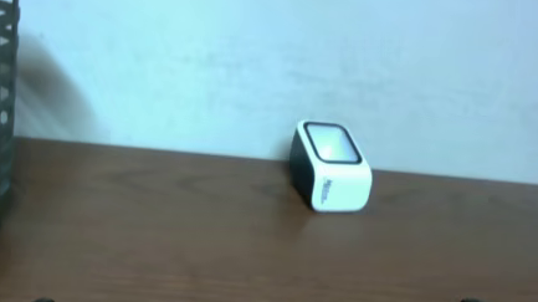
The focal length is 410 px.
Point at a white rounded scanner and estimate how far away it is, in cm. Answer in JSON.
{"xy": [331, 169], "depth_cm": 51.9}
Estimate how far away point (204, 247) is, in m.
0.434
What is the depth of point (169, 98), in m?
0.583
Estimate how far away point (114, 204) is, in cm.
47.5
